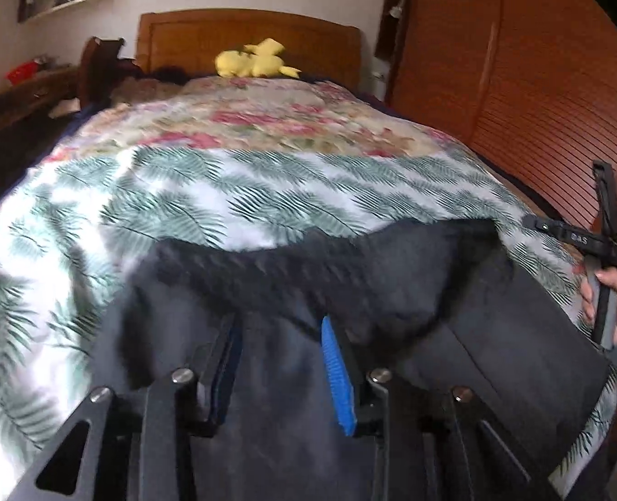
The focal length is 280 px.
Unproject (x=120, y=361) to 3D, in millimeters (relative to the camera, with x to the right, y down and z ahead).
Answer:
(-121, 73, 141)

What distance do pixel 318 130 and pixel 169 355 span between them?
80.0cm

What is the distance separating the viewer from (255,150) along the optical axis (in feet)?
1.94

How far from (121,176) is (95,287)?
0.28m

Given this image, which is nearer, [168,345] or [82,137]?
[168,345]

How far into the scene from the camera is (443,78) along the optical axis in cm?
107.7

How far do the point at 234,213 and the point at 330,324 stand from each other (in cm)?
30.4

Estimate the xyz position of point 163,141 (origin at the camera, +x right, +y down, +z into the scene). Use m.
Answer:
(-0.342, -0.264, 0.570)

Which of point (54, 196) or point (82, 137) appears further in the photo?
point (82, 137)

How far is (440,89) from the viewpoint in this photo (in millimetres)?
1113

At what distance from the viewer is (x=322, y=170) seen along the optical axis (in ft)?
1.85

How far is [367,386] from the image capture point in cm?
7.8

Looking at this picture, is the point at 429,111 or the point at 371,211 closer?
the point at 371,211

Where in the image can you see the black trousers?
[401,312]

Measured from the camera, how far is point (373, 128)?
922 millimetres

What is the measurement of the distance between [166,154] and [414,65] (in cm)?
145.4

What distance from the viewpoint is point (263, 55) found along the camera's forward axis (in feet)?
4.32

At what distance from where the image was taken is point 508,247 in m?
0.45
